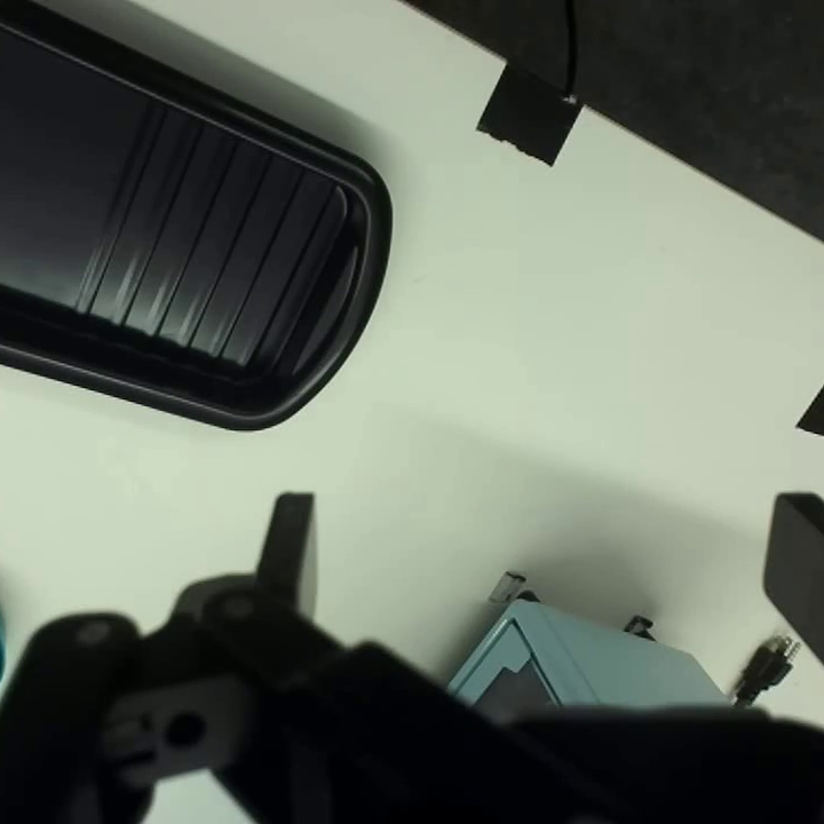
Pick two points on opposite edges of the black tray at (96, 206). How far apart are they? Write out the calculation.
Real size ≈ 15.2 cm
Opposite edges: (30, 372), (122, 46)
Size in pixels = √((122 - 30)² + (372 - 46)²) = 339 px
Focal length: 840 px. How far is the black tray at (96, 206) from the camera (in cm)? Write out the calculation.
Depth = focal length · real size / size in pixels = 840 · 15.2 / 339 = 37.7 cm
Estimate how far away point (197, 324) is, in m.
0.439
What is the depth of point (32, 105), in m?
0.367
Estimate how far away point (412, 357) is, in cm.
48.4
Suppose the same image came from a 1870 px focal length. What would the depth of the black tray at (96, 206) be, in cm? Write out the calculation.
Depth = focal length · real size / size in pixels = 1870 · 15.2 / 339 = 83.8 cm
